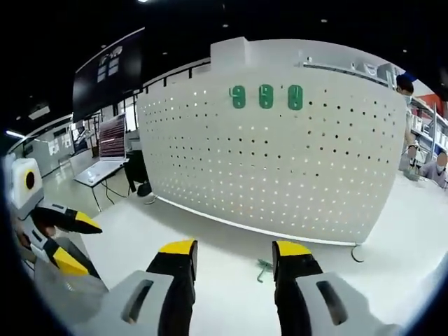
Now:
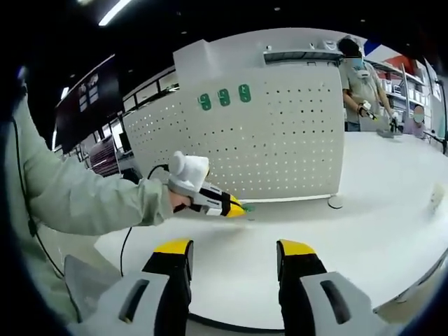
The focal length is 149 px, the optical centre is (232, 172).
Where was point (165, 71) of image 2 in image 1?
[200, 61]
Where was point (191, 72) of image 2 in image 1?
[226, 67]
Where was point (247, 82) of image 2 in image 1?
[301, 84]
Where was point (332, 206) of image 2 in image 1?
[355, 257]
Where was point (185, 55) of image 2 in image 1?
[223, 49]
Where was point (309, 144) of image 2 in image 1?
[356, 184]
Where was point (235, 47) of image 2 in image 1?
[275, 51]
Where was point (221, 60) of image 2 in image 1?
[259, 62]
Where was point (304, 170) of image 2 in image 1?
[339, 213]
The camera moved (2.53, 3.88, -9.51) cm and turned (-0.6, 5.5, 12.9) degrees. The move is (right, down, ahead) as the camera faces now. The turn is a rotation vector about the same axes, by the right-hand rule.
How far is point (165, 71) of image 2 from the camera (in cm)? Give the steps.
In image 1: (200, 61)
Lens distortion: too large to triangulate
Depth by eye: about 298.0 cm
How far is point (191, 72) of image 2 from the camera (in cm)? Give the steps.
In image 1: (226, 67)
Lens distortion: too large to triangulate
Depth by eye: about 231.7 cm
